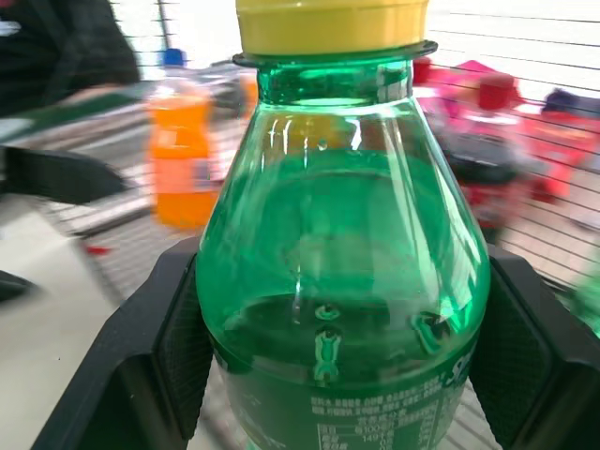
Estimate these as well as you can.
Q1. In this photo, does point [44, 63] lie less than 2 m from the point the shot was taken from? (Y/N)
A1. Y

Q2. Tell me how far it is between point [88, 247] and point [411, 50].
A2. 0.368 m

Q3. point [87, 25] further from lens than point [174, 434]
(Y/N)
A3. Y

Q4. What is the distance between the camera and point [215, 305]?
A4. 0.065 m

